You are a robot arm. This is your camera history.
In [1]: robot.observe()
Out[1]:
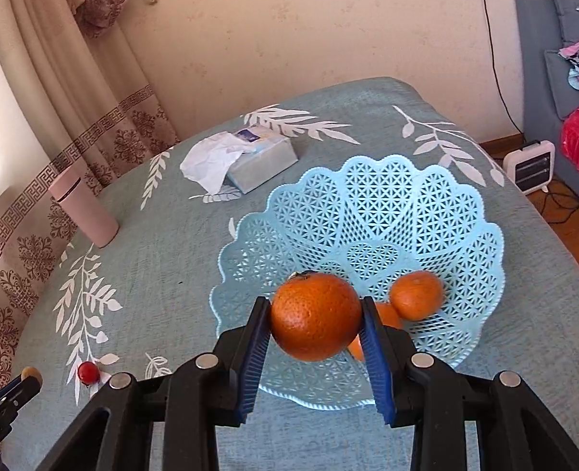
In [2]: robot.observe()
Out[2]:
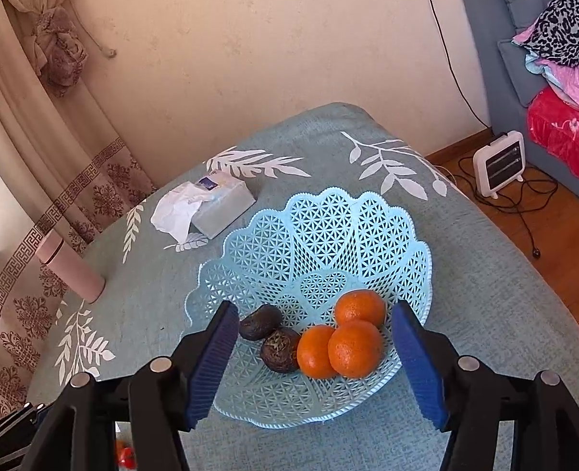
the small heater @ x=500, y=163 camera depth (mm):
1021
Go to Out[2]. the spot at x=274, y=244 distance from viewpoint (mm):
312
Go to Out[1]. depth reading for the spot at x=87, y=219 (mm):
453
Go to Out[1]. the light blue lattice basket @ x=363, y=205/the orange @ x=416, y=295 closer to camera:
orange
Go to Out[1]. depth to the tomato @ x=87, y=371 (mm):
261
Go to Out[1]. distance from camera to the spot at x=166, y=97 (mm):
1117
